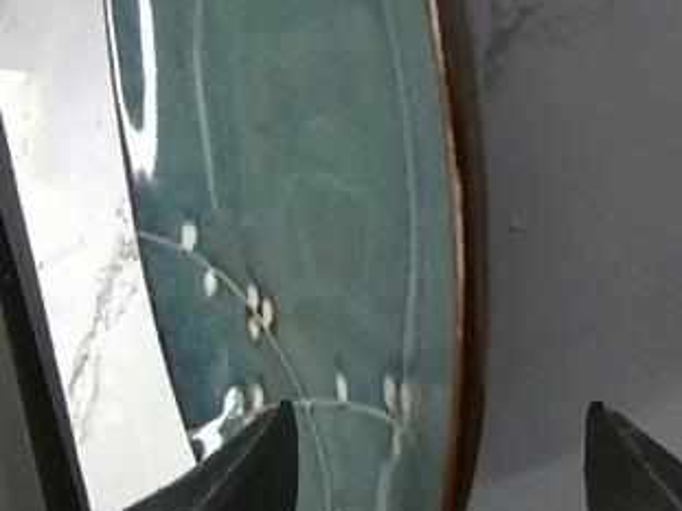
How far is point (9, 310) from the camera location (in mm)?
402

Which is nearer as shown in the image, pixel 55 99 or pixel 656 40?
pixel 656 40

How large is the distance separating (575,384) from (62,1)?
0.267 meters

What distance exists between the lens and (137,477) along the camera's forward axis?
0.313 metres

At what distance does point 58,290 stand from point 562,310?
0.246 meters

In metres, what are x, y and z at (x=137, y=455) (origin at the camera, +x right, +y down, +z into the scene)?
(-0.072, 0.071, 0.313)

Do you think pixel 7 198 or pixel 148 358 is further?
pixel 7 198

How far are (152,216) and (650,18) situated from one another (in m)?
0.157

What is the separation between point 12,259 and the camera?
16.22 inches

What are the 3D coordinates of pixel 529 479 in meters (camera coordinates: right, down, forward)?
(0.040, 0.048, 0.177)

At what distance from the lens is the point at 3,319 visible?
40.1 cm

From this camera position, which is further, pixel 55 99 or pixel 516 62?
pixel 55 99

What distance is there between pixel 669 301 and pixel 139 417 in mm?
212

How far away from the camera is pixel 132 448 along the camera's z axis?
314 mm

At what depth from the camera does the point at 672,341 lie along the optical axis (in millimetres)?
151

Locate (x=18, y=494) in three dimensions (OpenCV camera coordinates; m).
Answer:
(-0.140, 0.105, 0.389)

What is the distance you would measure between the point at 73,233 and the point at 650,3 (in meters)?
0.252

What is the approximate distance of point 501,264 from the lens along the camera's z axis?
18.2 cm

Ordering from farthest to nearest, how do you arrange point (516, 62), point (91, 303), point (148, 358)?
1. point (91, 303)
2. point (148, 358)
3. point (516, 62)

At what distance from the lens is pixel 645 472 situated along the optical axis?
0.106 meters

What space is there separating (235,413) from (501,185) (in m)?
0.099

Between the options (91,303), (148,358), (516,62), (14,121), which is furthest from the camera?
(14,121)

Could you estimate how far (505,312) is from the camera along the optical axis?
0.182 meters
